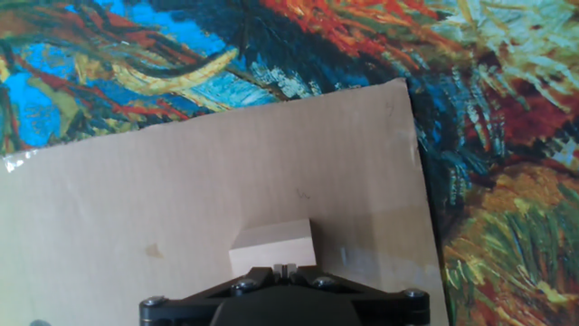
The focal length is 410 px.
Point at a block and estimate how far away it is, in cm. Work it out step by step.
Location: (276, 244)
Edge pixels: (229, 254), (312, 241)
Apparent span = sqrt((312 - 229)^2 + (254 - 241)^2) = 84 px
Real span: about 6.0 cm
Distance from the camera = focal length * real span / apparent span = 410 * 6.0 / 84 = 29.3 cm
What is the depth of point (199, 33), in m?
0.342
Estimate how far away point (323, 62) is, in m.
0.342
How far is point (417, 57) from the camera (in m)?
0.342
